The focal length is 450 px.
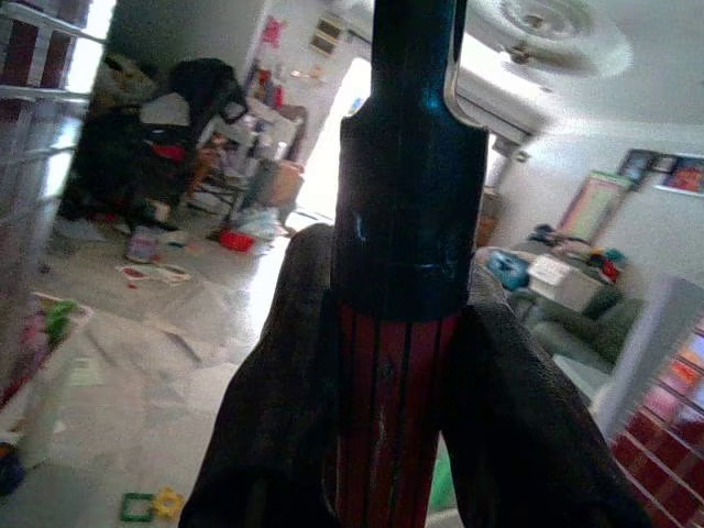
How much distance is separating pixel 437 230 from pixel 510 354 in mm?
21

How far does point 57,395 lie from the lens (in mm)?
964

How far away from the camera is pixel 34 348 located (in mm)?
719

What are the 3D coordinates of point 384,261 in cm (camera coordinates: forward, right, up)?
(6.8, 0.4, 0.0)

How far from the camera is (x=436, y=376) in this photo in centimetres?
7.3

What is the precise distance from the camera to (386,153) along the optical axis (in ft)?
0.211

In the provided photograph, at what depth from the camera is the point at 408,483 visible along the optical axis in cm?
8.0

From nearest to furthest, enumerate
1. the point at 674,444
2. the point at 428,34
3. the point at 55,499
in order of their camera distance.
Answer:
the point at 428,34 < the point at 674,444 < the point at 55,499

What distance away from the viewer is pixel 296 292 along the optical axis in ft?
0.241

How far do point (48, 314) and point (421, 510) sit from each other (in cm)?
101.8

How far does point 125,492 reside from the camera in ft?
3.386

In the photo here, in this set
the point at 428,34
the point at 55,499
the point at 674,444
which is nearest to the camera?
the point at 428,34

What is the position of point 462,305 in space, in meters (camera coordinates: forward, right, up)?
(0.070, 0.017, -0.007)

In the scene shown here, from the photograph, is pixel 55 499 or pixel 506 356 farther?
pixel 55 499

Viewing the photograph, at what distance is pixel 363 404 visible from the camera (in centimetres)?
7.4

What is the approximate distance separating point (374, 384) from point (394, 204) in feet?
0.095

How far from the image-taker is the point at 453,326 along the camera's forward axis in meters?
0.071

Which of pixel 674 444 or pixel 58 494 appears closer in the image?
pixel 674 444

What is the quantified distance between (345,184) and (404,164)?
0.011m

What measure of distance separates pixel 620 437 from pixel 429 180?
0.842 meters

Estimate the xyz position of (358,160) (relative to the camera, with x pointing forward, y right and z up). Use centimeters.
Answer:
(6.7, 0.0, 1.5)
